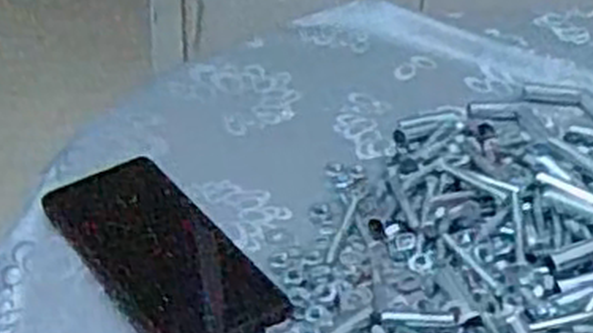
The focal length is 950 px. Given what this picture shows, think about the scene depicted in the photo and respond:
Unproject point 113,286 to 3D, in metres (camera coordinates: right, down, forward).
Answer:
(-0.103, 0.067, 0.530)

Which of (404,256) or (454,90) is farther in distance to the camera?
(454,90)

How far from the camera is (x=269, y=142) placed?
63.7 cm

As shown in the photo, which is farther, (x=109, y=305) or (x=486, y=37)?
(x=486, y=37)

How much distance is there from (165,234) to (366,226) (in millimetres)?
119

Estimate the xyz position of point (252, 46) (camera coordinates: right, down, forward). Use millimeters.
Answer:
(-34, -91, 720)

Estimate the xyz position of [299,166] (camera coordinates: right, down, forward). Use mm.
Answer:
(2, 0, 612)

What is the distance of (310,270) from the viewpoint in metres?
0.54

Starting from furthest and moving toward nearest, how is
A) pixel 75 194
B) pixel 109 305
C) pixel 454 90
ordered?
1. pixel 454 90
2. pixel 75 194
3. pixel 109 305

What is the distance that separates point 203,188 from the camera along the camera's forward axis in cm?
58.5

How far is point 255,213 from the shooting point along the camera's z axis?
577 millimetres

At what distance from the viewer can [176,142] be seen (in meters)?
0.64

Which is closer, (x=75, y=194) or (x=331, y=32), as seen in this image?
(x=75, y=194)

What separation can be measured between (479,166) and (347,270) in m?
0.12

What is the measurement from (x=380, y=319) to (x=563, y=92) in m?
0.28

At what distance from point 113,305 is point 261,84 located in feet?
0.77

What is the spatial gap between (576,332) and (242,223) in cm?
20.6

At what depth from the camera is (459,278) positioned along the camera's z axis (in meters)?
0.53

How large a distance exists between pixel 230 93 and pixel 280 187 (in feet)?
0.39

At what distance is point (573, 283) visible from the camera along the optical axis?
1.665 ft

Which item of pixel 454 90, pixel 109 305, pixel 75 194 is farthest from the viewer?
pixel 454 90

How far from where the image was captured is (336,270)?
54.1 cm

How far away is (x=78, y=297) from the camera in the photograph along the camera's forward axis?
0.52 metres
